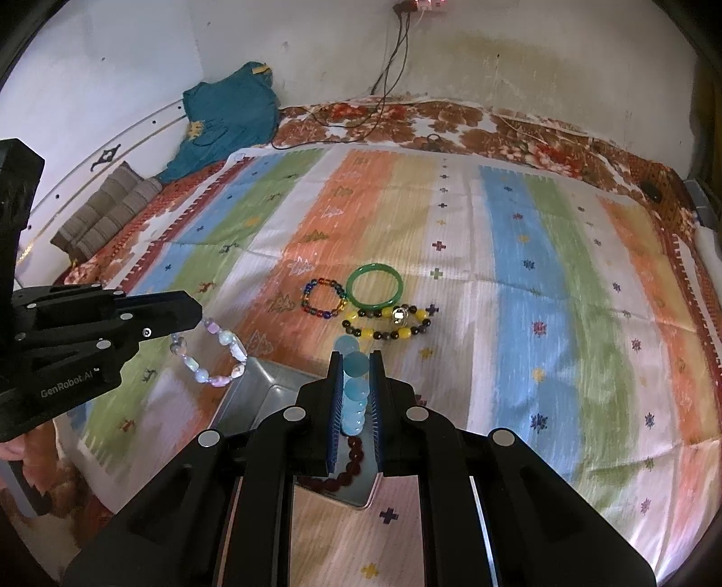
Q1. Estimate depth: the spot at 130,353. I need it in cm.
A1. 8 cm

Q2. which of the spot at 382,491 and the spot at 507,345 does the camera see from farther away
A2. the spot at 507,345

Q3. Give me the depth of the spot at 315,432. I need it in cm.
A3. 7 cm

